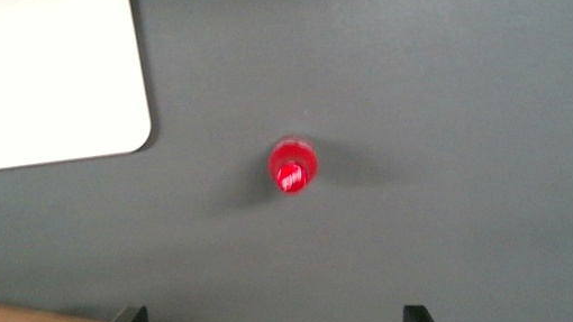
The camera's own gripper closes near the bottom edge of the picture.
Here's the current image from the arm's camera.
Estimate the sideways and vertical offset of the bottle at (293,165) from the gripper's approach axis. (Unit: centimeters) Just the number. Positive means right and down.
(0.4, -2.4)
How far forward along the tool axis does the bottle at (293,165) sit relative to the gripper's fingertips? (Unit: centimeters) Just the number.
22.9
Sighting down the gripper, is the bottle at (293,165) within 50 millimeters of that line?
yes
